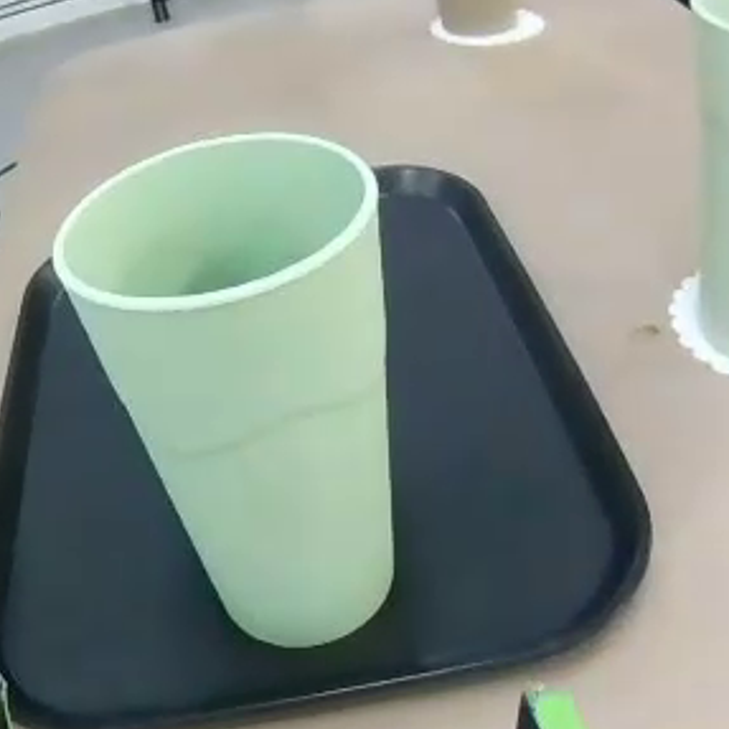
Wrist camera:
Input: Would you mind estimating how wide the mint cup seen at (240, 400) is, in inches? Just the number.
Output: 2.9
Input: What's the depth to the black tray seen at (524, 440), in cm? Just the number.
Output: 36.8
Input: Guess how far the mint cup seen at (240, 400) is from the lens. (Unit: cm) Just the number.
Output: 22.7
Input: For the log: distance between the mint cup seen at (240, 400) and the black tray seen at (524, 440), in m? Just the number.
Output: 0.182
